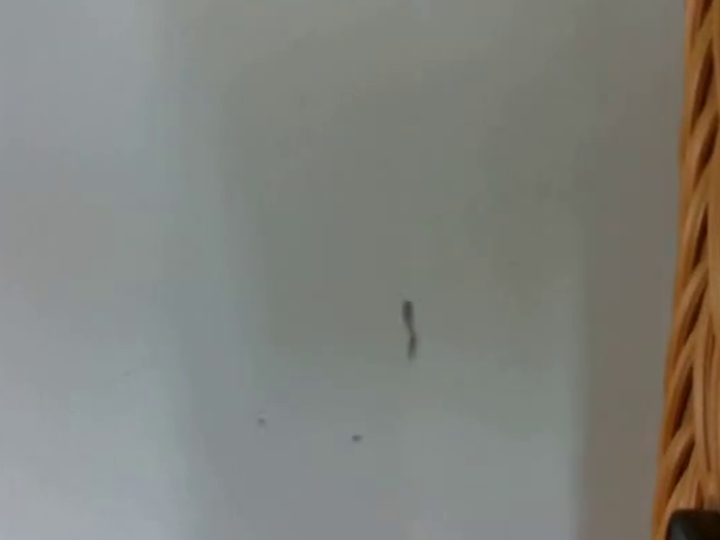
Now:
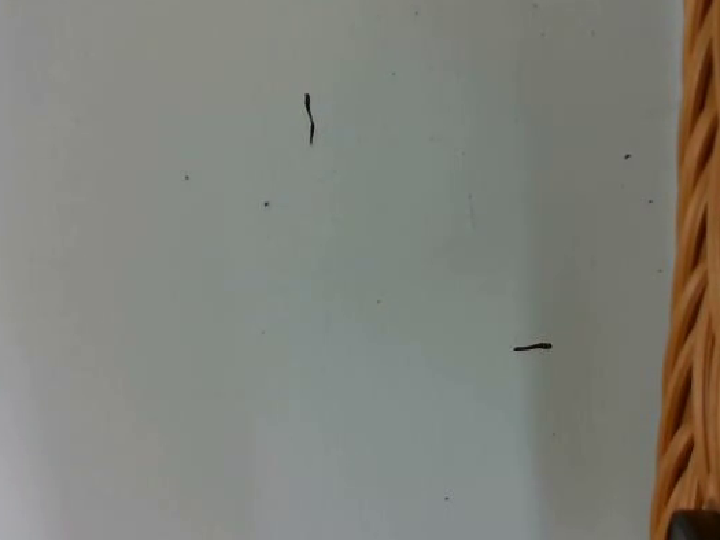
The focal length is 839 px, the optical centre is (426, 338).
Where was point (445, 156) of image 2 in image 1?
[575, 355]
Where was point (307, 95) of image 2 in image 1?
[409, 303]
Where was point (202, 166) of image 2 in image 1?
[278, 403]
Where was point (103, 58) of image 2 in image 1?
[155, 287]
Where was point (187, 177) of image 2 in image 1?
[260, 418]
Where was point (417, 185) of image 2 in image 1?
[541, 393]
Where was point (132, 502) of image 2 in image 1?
out of view
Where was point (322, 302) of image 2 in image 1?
out of view
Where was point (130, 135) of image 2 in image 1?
[190, 376]
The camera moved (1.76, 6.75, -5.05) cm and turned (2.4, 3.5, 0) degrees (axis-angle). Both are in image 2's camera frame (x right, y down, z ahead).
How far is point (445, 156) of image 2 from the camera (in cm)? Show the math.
In image 1: (575, 355)
Lens distortion: small
Without the rotation = (575, 355) rotated by (-2.4, -3.5, 0) degrees = (523, 390)
Parallax in y = 390 − 156 = 234 px
Pixels from centre = 390 − 338 = 52 px
Depth = (focal length × move down − pixels from centre × move ahead) / parallax = (839 × 6.75 − 52 × (-5.05)) / 234 = (5663.25 − (-262.6)) / 234 = 5925.85 / 234 = 25.3 cm
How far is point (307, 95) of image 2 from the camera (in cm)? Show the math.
In image 1: (409, 303)
Lens distortion: small
Without the rotation = (409, 303) rotated by (-2.4, -3.5, 0) degrees = (358, 338)
Parallax in y = 338 − 95 = 243 px
Pixels from centre = 338 − 338 = 0 px
Depth = (focal length × move down − pixels from centre × move ahead) / parallax = (839 × 6.75 − 0 × (-5.05)) / 243 = (5663.25 − 0) / 243 = 5663.25 / 243 = 23.3 cm
